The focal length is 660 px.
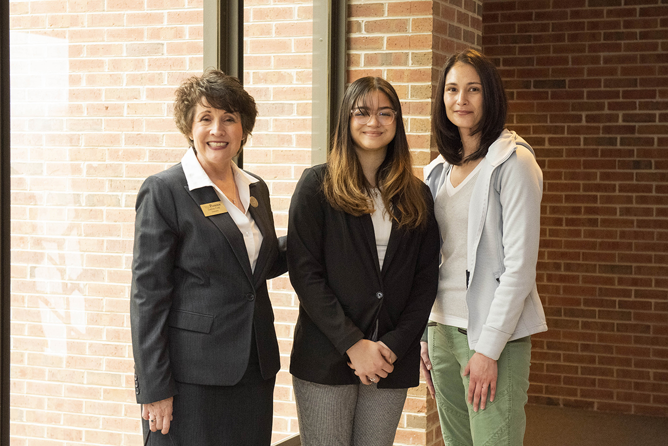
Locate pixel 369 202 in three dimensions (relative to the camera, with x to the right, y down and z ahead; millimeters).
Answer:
(117, -65, 2156)

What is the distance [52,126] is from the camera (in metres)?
2.01

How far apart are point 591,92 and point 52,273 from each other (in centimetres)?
415

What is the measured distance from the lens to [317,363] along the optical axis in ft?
6.88

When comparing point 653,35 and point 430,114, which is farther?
point 653,35

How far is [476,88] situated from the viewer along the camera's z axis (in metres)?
2.19

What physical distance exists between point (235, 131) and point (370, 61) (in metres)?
1.77

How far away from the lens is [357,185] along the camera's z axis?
2154mm

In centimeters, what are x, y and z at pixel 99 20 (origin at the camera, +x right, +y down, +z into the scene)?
(-79, -68, 224)

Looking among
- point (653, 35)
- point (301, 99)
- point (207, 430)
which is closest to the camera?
point (207, 430)

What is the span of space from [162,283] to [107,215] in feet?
2.02

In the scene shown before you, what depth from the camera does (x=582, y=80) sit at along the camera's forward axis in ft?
16.1

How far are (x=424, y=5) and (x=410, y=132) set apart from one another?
0.66 m

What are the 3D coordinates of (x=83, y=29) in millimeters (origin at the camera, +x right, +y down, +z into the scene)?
(-816, -629, 2152)

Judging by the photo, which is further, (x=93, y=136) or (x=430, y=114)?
(x=430, y=114)

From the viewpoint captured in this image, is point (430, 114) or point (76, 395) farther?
point (430, 114)

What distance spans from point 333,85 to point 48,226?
200cm

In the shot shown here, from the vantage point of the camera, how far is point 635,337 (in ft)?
15.9

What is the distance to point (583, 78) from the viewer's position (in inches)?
193

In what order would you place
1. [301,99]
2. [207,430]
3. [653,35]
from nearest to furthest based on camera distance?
1. [207,430]
2. [301,99]
3. [653,35]

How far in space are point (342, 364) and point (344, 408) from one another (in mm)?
148

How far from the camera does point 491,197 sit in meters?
2.09

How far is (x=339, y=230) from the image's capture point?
83.3 inches
